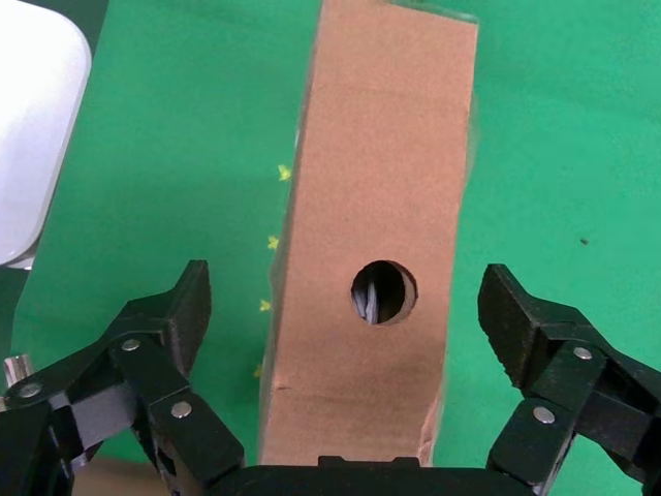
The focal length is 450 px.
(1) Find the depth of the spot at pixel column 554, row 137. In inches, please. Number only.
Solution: 15.6
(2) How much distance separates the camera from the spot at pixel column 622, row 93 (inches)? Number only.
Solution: 15.8
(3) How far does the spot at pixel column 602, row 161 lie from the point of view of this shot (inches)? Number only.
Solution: 15.6
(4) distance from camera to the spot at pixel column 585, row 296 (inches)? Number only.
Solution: 15.1
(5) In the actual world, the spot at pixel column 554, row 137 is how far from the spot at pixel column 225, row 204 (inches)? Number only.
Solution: 11.4
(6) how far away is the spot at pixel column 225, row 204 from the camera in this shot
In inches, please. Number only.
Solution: 14.9
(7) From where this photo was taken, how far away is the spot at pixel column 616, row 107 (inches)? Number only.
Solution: 15.8
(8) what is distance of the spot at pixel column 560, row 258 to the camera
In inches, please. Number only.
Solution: 15.2
